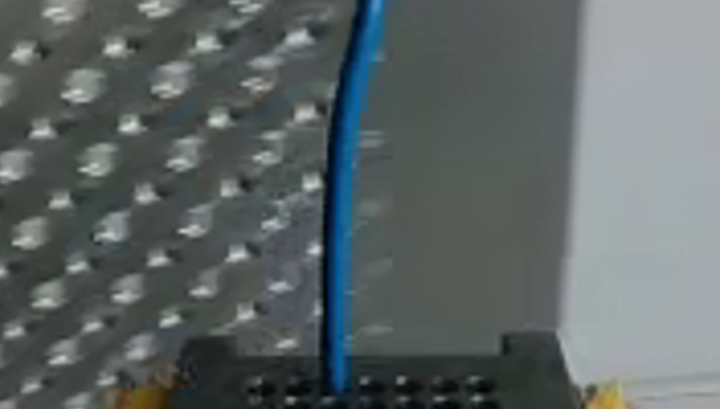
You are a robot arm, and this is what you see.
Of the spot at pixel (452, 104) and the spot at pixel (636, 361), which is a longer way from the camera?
The spot at pixel (636, 361)

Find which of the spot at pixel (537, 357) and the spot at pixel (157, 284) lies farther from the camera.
The spot at pixel (157, 284)

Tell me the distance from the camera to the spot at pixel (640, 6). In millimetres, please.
281 mm

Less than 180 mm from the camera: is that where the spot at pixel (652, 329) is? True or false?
False

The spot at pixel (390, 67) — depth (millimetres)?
277 mm

